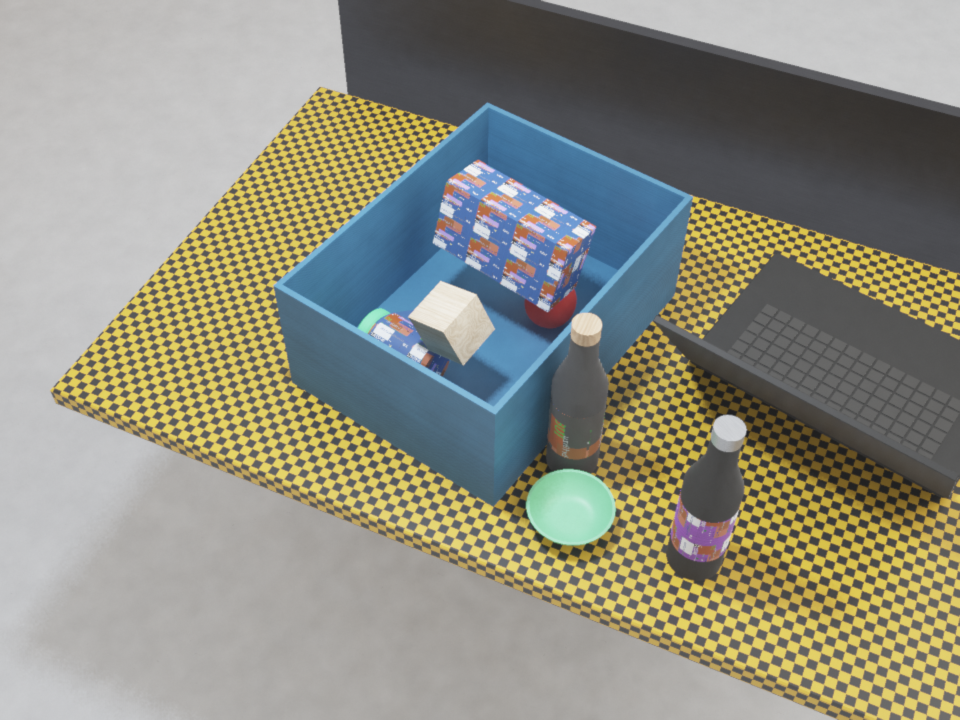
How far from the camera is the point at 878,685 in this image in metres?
1.152

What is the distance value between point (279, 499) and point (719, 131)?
111.0 centimetres

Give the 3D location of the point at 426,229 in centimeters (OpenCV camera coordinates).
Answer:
(-6.9, -16.8, 148.5)

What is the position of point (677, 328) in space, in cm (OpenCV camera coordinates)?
(20.7, -3.3, 121.5)

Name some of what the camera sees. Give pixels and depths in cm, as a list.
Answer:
- bowl [570, 507]: 128.1 cm
- box [513, 234]: 132.6 cm

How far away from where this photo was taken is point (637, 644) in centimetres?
203.9

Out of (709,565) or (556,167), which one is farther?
(556,167)

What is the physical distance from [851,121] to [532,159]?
1.422ft

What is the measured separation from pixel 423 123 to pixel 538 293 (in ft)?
1.584

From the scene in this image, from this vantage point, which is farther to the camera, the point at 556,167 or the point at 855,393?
the point at 556,167

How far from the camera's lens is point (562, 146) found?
143.4 centimetres

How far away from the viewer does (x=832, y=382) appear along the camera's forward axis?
4.543 ft

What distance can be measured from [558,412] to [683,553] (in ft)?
0.641

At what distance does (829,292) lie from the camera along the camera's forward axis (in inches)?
58.31

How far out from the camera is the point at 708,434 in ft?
4.431

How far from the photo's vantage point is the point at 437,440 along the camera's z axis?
1.265 meters

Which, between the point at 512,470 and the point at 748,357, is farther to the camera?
the point at 748,357

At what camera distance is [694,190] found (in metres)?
1.732
